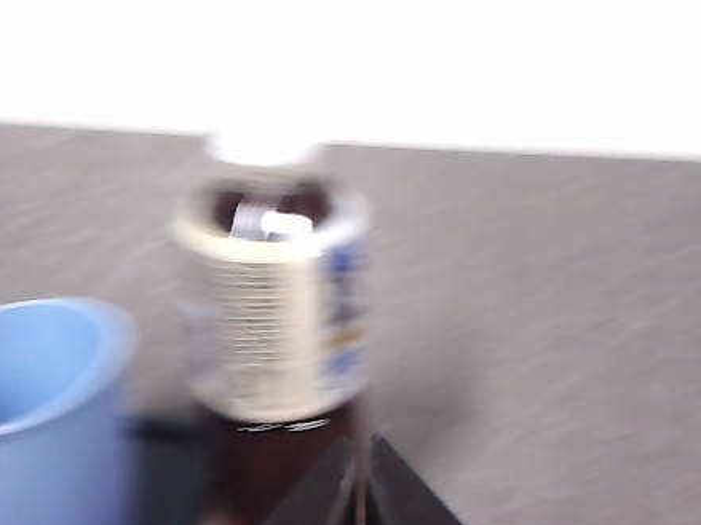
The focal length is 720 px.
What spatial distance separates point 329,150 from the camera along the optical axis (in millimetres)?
725

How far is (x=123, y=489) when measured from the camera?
0.303m

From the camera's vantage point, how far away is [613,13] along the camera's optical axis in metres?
0.635

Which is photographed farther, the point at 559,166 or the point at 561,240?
the point at 559,166

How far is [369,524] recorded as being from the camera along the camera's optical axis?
0.358ft

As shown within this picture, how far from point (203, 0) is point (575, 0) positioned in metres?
0.336

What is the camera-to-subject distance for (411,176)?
2.201 feet

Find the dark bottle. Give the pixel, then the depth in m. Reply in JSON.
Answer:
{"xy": [273, 321], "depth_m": 0.234}

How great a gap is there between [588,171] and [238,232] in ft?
1.714

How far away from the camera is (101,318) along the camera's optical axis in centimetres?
29.3

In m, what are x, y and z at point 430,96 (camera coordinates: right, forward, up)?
(0.077, 0.696, 0.159)

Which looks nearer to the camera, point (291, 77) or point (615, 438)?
point (615, 438)

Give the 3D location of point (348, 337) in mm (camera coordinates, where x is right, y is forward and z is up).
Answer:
(-1, 256, -27)

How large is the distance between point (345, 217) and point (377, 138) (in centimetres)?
50.1

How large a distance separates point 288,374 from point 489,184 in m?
0.446

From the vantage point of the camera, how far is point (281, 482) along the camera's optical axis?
27.4 cm

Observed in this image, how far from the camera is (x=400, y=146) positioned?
72.8cm

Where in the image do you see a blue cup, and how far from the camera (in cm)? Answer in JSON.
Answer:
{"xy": [10, 434], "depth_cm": 24.3}

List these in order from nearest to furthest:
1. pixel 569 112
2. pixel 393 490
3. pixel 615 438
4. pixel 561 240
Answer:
pixel 393 490
pixel 615 438
pixel 561 240
pixel 569 112
